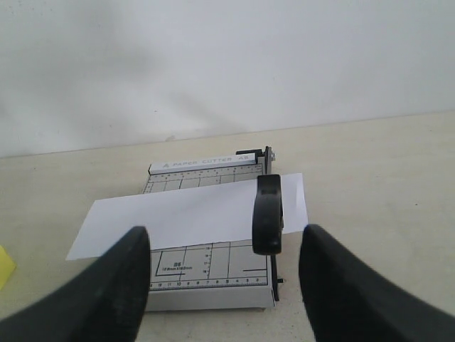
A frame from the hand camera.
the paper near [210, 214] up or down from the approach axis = Down
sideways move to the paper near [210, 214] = Left by 16 mm
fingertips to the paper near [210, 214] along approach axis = 283 mm
